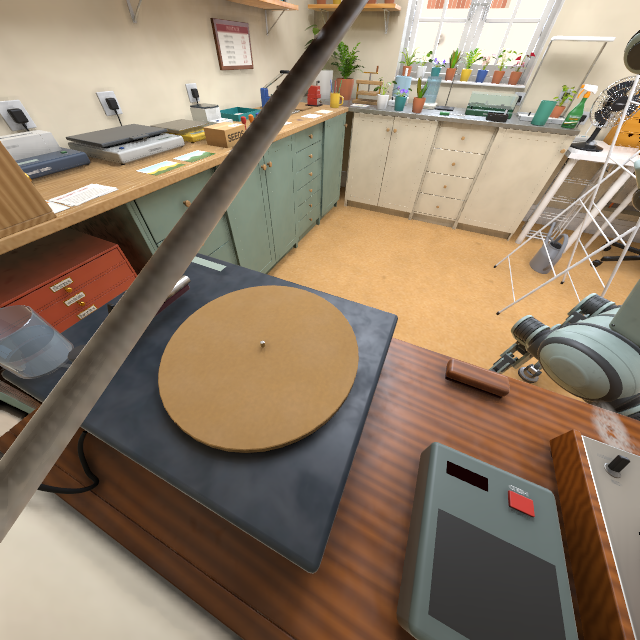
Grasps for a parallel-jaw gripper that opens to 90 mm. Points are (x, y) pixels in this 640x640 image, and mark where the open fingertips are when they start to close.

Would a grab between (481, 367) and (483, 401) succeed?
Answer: Yes

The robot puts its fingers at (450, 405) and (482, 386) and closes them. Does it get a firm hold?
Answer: No

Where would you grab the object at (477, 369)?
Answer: [[471, 362], [475, 400]]

